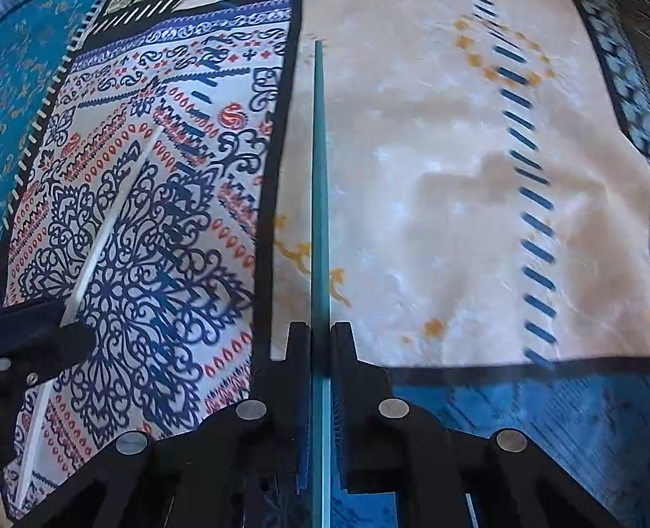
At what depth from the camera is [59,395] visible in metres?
0.139

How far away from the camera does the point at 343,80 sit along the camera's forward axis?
0.145 metres

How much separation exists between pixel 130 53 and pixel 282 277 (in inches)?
6.64

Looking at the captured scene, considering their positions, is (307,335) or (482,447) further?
(307,335)

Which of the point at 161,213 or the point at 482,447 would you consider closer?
the point at 482,447

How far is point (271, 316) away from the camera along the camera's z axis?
0.429 feet

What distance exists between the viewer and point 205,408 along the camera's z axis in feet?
0.418

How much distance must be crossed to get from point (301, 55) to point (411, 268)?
4.20 inches

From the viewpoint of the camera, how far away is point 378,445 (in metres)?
0.073

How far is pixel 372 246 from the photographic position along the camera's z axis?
0.423 ft

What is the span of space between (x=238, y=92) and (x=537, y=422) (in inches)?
7.02

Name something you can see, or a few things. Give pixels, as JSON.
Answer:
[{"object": "green chopstick", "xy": [320, 204]}]

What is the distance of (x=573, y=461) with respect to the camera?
0.100 metres

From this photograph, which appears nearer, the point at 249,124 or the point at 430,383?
the point at 430,383

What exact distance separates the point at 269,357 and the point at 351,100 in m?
0.103

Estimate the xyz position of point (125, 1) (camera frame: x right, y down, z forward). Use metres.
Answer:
(-0.143, -0.187, 0.197)

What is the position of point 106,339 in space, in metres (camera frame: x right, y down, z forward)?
(-0.092, 0.033, 0.140)

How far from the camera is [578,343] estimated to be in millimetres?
106
